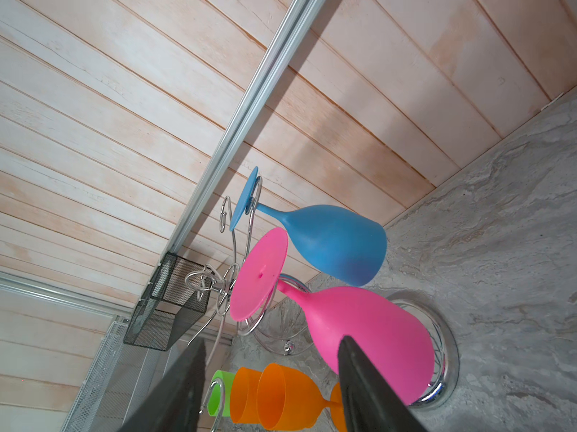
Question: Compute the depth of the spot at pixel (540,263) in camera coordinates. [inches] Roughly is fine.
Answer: 13in.

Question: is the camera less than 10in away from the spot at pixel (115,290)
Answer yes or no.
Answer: No.

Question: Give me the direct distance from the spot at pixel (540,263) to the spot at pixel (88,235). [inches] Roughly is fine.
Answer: 35in.

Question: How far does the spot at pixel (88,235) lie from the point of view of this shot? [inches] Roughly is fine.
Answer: 24in.

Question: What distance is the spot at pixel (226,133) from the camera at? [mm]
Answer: 384mm.

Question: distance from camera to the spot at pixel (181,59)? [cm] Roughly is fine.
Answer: 35cm.

